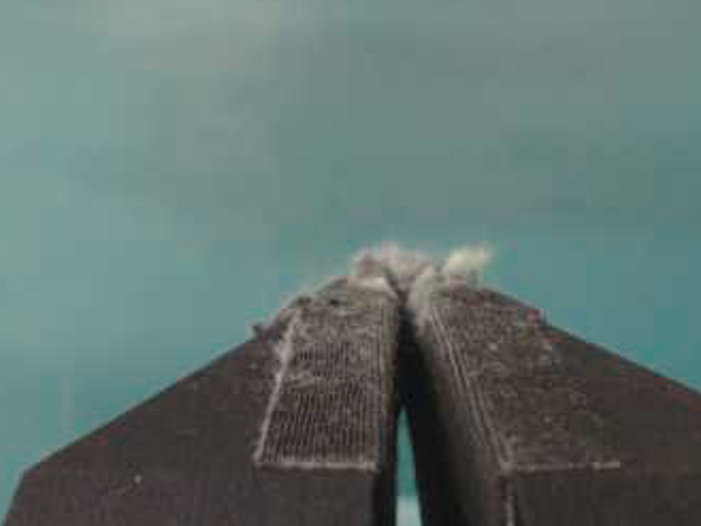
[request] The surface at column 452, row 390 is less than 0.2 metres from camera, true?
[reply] Yes
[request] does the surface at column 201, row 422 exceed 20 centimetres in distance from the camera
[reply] No
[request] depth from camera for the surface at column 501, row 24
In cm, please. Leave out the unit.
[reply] 53.4
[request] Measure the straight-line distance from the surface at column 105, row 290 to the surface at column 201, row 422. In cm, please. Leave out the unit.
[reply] 34.6
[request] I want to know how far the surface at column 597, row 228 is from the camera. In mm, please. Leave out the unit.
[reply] 469
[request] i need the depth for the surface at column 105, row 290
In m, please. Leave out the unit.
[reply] 0.443
